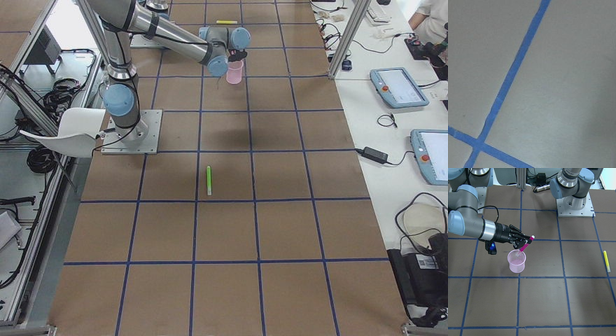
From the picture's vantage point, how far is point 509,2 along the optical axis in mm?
343

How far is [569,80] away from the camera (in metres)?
0.323

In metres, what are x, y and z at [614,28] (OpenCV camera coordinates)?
(0.092, -0.063, 0.315)

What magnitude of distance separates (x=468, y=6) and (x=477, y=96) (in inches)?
4.19

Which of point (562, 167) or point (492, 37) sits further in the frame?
point (492, 37)

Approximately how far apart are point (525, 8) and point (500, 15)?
3.1cm

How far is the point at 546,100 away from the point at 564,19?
0.094 meters

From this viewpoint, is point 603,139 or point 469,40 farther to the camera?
point 469,40

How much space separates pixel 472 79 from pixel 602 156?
6.88 inches

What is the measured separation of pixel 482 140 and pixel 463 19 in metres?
0.142

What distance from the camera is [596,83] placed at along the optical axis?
1.036 feet

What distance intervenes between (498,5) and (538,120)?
0.142m

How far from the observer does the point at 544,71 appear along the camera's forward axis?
0.330 m

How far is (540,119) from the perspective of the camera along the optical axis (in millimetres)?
328

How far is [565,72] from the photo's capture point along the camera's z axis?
324 mm

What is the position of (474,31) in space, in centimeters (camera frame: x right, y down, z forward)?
(-6.6, -6.1, 35.0)

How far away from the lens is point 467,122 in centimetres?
34.6

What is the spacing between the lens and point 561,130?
0.322m

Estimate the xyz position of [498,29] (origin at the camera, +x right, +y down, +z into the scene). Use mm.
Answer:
(-38, -63, 344)

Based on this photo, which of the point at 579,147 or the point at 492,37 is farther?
the point at 492,37

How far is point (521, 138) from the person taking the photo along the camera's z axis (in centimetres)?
33.1
